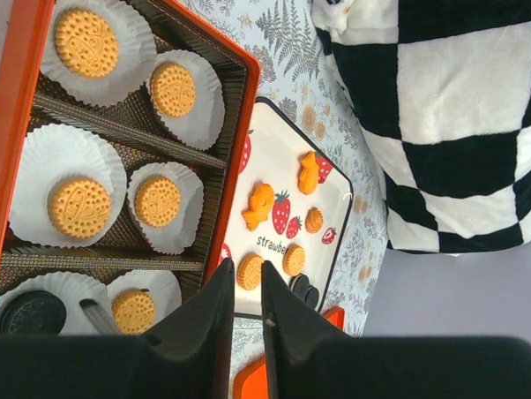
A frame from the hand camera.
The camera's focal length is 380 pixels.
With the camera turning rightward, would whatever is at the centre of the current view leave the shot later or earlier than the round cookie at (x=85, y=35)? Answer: later
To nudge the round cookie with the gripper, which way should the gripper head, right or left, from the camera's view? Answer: left
